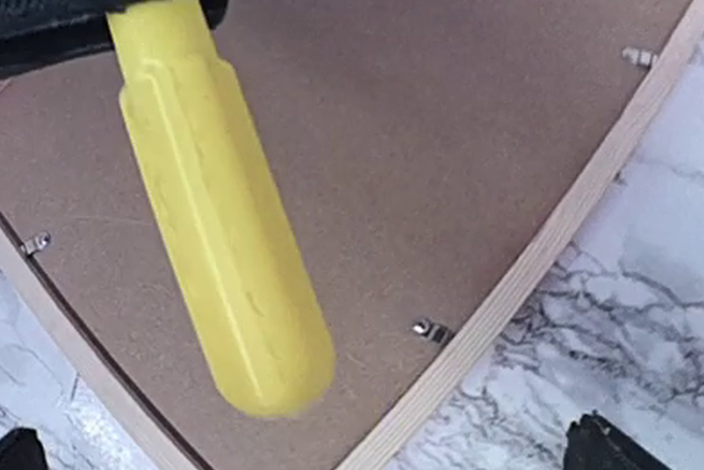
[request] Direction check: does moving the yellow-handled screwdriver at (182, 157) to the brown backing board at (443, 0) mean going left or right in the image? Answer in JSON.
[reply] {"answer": "right"}
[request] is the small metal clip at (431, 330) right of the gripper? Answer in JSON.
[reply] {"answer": true}
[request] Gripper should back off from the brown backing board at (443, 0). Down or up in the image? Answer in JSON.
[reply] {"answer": "down"}
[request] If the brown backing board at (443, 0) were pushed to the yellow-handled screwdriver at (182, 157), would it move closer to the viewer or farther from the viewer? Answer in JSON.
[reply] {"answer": "closer"}
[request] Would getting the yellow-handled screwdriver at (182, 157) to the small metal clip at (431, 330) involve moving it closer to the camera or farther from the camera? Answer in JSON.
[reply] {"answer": "farther"}
